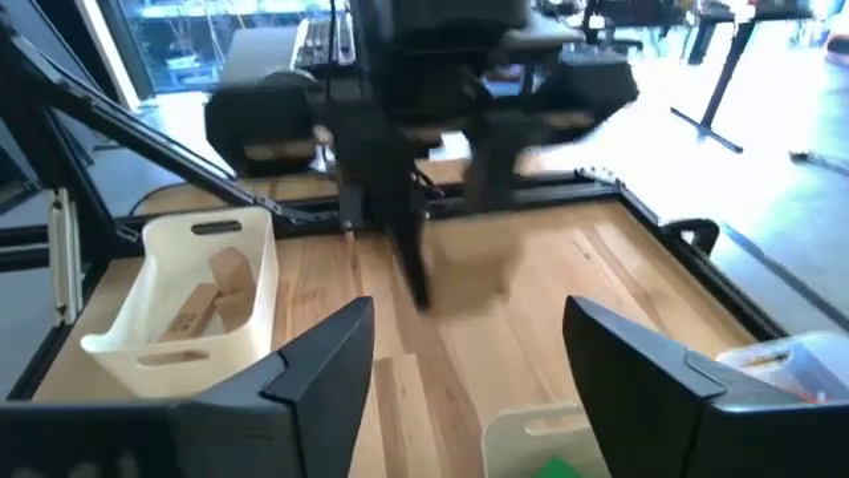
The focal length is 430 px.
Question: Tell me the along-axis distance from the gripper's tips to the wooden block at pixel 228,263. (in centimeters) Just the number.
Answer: 34.2

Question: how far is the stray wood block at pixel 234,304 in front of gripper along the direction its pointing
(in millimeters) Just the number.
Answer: 313

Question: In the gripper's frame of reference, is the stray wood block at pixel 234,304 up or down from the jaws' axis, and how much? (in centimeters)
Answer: down 17.2

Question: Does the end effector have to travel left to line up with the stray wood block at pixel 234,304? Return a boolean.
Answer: True

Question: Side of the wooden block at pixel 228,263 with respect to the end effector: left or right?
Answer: left

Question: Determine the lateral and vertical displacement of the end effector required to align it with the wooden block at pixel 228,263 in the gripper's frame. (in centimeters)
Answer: left 24.0 and down 13.7

